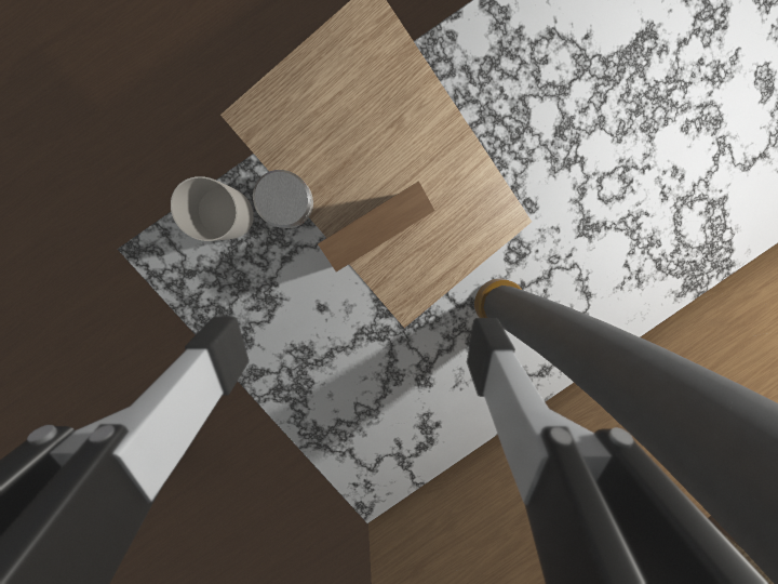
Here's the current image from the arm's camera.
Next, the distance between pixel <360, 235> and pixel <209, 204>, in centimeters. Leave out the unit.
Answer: 25.7
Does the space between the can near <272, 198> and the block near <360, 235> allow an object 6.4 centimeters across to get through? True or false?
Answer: false
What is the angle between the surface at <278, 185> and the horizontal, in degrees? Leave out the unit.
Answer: 0
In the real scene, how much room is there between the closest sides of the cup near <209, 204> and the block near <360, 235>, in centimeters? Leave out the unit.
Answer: 11.7
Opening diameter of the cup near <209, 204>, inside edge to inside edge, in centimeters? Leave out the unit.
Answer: 8.1
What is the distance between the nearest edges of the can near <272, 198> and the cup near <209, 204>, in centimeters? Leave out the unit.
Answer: 1.2
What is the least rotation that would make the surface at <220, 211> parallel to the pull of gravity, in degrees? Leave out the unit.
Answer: 90
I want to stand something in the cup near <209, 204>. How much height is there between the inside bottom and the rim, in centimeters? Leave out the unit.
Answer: 6.6
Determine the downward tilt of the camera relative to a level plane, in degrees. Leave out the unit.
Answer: 77
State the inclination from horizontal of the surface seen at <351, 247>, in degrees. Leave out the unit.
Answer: 0
